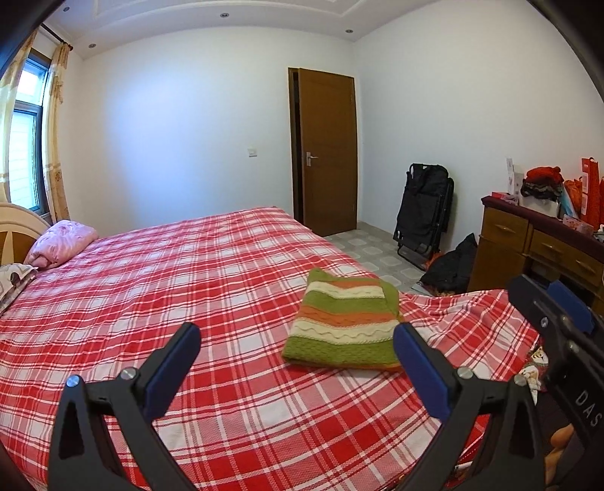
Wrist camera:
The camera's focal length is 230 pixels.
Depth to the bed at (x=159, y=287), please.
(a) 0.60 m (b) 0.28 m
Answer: a
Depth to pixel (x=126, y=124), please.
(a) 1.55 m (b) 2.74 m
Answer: a
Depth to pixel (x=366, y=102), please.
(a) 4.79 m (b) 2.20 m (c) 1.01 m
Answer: b
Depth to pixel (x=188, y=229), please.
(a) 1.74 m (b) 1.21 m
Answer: b
